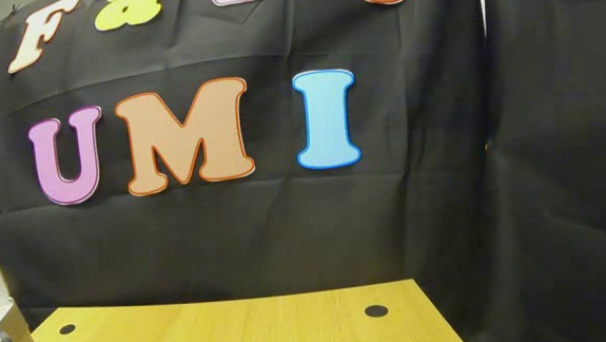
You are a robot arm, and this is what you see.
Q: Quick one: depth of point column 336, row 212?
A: Approx. 35.7 inches
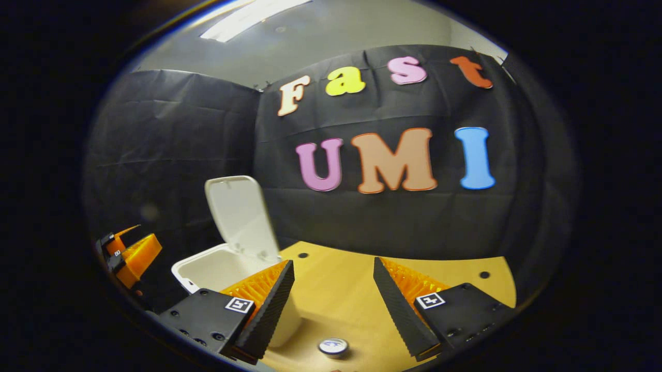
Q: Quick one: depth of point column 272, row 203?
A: Approx. 43.3 inches
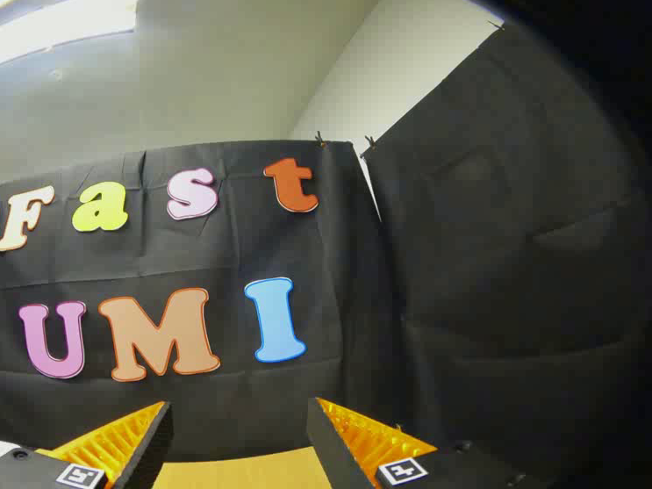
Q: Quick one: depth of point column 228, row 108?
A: Approx. 83.7 inches
